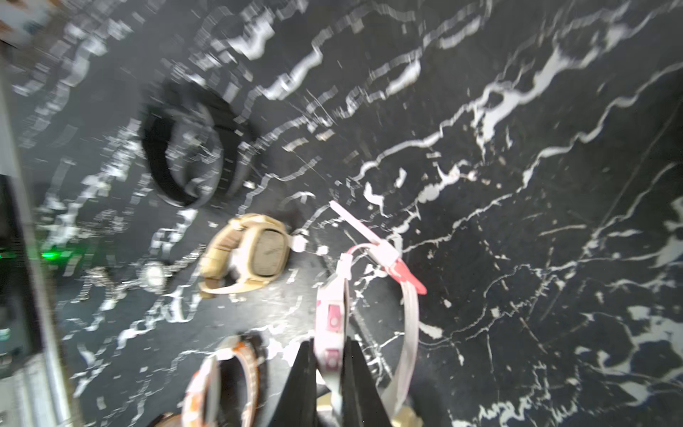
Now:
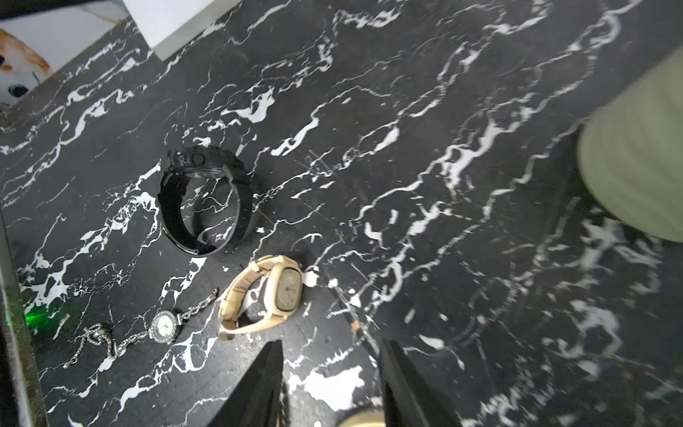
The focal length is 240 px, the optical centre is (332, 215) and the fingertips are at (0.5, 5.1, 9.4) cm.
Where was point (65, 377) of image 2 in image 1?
[76, 311]
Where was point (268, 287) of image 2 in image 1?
[242, 249]
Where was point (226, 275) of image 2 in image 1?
[213, 231]
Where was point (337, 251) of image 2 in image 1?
[329, 215]
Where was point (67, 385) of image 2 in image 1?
[78, 319]
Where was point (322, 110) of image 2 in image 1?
[330, 42]
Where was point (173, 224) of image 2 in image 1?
[159, 173]
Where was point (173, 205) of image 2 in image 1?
[157, 152]
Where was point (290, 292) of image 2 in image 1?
[271, 256]
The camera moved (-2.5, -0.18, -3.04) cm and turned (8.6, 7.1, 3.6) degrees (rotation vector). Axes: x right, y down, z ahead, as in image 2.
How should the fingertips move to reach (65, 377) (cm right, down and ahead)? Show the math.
Same point in image 1: (76, 311)
Lens distortion: small
Corrected for the turn = (76, 311) rotated by (-8.6, -7.1, -3.6) degrees = (-18, 399)
Parallax in x = -18 - 65 = -83 px
Pixels from centre = -18 - 332 = -350 px
Depth = (focal length * move right - pixels from centre * move ahead) / parallax = (240 * (-2.5) - (-350) * (-3.04)) / (-83) = (-600 - 1064) / (-83) = -1664 / (-83) = 20.0 cm
Right of the camera: about -22.3 cm
Down from the camera: about 12.7 cm
Offset = (right, down, depth) - fingertips = (-22.3, 12.7, 20.0) - (0.5, 5.1, 9.4) = (-22.8, 7.6, 10.6) cm
Between the fingers? no
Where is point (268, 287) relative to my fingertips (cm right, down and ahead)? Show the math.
Same point in image 1: (242, 249)
Lens distortion: small
Corrected for the turn = (242, 249) rotated by (-8.6, -7.1, -3.6) degrees = (206, 297)
Parallax in x = 206 - 268 = -62 px
Pixels from centre = 206 - 332 = -126 px
Depth = (focal length * move right - pixels from centre * move ahead) / parallax = (240 * (-2.5) - (-126) * (-3.04)) / (-62) = (-600 - 383.04) / (-62) = -983.04 / (-62) = 15.9 cm
Right of the camera: about -4.3 cm
Down from the camera: about 4.5 cm
Offset = (right, down, depth) - fingertips = (-4.3, 4.5, 15.9) - (0.5, 5.1, 9.4) = (-4.8, -0.6, 6.5) cm
Between the fingers? no
